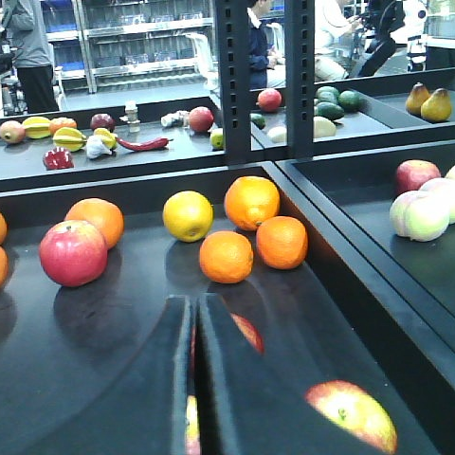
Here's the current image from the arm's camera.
If tape were laid horizontally from the left edge of the picture, which would it reach only using more tape, the red apple or the lemon?
the lemon

Of the lemon or the red apple, which would a right-moving sweep hit last?
the lemon

